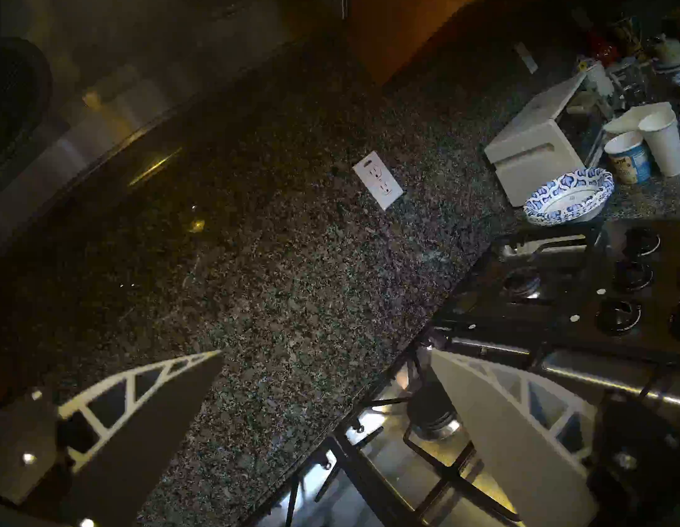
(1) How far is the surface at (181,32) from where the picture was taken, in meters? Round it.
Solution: 0.39
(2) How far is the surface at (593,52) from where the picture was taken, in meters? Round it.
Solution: 1.01
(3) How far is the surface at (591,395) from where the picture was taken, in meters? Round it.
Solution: 0.31
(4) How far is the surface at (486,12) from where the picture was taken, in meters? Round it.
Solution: 0.57
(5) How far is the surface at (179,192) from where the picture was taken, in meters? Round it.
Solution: 0.49
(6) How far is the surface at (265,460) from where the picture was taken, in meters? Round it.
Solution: 0.52
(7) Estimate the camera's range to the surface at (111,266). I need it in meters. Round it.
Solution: 0.44
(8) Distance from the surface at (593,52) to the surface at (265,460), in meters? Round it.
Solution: 1.79
